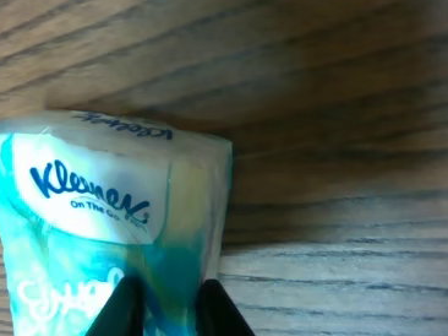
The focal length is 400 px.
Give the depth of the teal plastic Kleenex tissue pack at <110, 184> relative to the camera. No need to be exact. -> Approximately 8 centimeters
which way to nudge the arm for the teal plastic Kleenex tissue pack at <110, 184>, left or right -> Left
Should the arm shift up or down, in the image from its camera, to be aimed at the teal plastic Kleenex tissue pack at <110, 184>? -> Up
